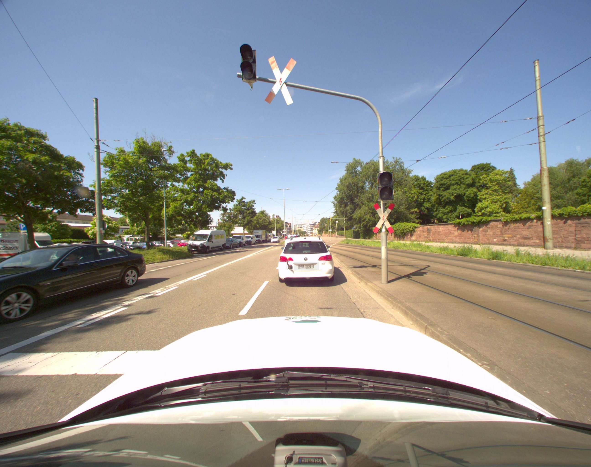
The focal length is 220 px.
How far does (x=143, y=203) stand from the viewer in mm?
16106

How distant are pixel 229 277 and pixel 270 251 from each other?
13465 mm

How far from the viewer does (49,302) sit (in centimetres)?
484

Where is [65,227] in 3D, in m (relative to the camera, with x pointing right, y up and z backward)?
(-35.83, 0.73, -33.77)

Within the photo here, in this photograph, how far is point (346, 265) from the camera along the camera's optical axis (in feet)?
33.0

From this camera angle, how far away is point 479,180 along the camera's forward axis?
72495 millimetres

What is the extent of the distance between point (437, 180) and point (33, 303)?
86.8m

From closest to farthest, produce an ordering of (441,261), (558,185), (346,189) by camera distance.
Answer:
(441,261)
(346,189)
(558,185)

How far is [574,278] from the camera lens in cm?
607

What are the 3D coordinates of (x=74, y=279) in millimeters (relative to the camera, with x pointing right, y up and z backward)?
(-5420, -1118, -5330)

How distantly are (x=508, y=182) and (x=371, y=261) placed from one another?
7361 centimetres

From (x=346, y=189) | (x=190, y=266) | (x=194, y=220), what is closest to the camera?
(x=190, y=266)

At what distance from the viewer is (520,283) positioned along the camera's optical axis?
571 cm

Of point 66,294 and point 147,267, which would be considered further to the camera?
point 147,267

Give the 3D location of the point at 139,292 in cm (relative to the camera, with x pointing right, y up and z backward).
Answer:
(-455, -170, -629)

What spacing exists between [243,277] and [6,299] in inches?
214

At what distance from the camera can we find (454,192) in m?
67.7

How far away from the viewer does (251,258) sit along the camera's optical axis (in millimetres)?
15137

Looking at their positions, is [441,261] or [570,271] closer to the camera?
[570,271]

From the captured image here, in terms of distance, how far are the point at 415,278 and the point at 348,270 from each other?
256 cm

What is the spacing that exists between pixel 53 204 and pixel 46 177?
15.2ft

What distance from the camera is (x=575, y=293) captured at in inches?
184

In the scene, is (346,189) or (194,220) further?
(346,189)
